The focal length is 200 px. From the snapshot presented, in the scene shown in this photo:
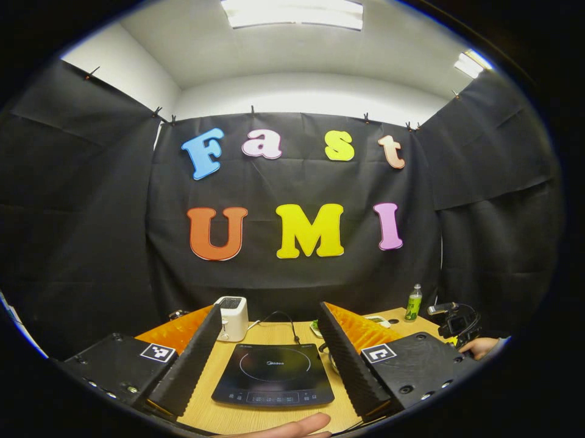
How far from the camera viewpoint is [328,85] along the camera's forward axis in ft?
5.062

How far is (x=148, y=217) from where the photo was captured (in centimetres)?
85.8

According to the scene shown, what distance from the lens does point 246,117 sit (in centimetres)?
108.0

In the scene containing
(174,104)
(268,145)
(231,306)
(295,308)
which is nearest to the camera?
(231,306)

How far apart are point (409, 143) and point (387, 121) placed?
26.7 cm

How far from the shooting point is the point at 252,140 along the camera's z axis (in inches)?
39.89

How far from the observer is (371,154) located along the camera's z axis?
3.471ft

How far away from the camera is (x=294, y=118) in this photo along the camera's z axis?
1082mm

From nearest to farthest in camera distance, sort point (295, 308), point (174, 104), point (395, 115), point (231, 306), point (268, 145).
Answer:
point (231, 306) → point (295, 308) → point (268, 145) → point (395, 115) → point (174, 104)

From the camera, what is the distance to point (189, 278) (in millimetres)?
838

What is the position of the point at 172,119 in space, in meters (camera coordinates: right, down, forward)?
(-0.857, -0.843, 1.046)

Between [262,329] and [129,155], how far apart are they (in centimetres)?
121.5

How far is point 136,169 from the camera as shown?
783mm

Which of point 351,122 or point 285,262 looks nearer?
point 285,262

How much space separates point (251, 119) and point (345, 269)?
1.148 m

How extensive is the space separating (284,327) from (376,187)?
0.942 m

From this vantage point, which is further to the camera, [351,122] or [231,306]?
[351,122]

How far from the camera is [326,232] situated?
95.9 centimetres

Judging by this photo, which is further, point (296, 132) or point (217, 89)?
point (217, 89)

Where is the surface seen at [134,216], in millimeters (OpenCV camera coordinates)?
(-803, -20, 760)

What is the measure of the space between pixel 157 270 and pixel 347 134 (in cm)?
141.5

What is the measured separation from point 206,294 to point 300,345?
56.0cm

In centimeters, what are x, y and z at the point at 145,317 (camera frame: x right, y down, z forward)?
(-72.9, 57.3, 65.4)
